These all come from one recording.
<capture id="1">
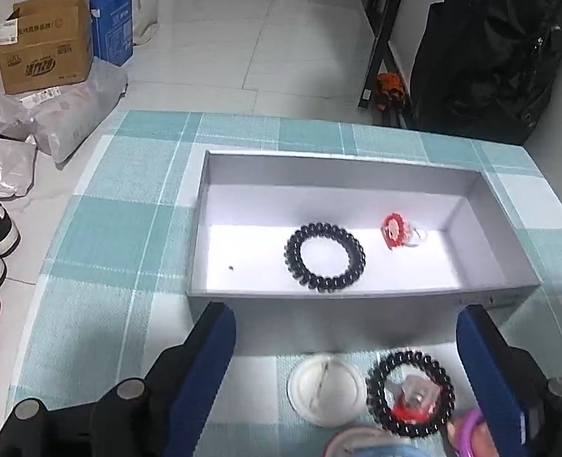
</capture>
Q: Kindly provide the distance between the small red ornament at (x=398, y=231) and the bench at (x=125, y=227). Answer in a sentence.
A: The straight-line distance between the small red ornament at (x=398, y=231) and the bench at (x=125, y=227) is 7.3 in.
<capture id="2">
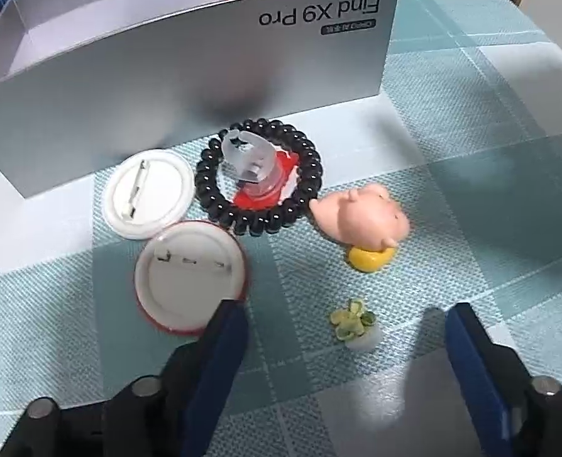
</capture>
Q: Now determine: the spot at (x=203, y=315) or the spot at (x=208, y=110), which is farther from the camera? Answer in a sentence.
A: As for the spot at (x=203, y=315) and the spot at (x=208, y=110), the farther away is the spot at (x=208, y=110).
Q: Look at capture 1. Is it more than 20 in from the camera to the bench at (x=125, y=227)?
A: no
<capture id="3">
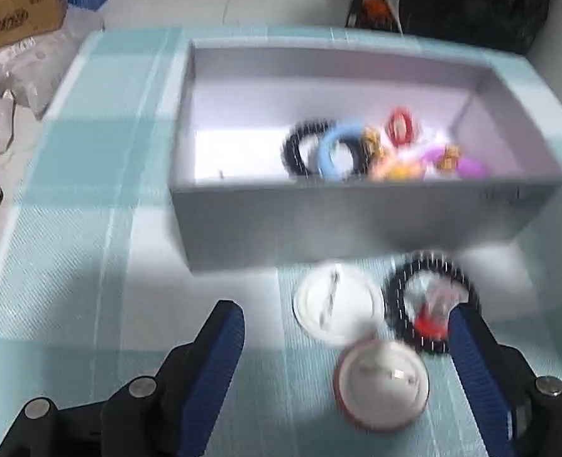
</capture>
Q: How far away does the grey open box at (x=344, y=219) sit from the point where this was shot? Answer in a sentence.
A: The photo places the grey open box at (x=344, y=219) at a depth of 6.0 in.
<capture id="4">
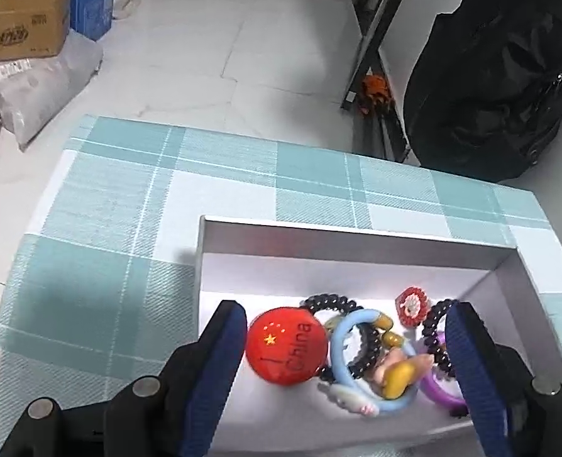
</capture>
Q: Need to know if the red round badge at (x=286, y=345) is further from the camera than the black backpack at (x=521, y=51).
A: no
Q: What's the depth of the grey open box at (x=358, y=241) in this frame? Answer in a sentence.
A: The grey open box at (x=358, y=241) lies at roughly 7.3 in from the camera.
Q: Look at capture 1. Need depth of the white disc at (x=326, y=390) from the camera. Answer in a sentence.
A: The photo places the white disc at (x=326, y=390) at a depth of 7.5 in.
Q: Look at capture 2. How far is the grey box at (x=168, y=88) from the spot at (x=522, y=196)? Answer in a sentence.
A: The grey box at (x=168, y=88) and the spot at (x=522, y=196) are 5.9 in apart.
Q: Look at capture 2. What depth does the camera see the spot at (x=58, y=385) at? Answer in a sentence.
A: Seen from the camera, the spot at (x=58, y=385) lies at a depth of 4.6 in.
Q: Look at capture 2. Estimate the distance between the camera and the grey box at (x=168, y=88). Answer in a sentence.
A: The distance from the camera to the grey box at (x=168, y=88) is 5.3 in.
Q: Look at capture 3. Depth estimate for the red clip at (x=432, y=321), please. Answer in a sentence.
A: The red clip at (x=432, y=321) appears at a camera distance of 6.5 in.
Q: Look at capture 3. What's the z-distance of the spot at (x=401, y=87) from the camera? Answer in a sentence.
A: The estimated depth of the spot at (x=401, y=87) from the camera is 8.4 in.
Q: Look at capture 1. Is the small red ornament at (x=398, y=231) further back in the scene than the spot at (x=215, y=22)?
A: no
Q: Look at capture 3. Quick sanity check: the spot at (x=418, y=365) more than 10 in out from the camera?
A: no
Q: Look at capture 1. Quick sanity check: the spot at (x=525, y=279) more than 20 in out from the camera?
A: no
